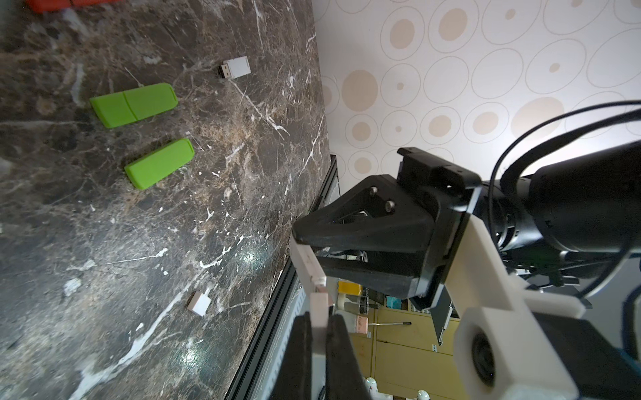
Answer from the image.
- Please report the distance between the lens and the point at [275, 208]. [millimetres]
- 375 mm
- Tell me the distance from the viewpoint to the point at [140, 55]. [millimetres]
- 168 mm
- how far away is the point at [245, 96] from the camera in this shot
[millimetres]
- 290 mm
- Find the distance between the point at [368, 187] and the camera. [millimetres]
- 166 mm
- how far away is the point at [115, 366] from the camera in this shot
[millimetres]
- 156 mm
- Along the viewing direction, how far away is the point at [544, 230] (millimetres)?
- 147 mm
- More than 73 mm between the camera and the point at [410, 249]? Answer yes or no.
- Yes
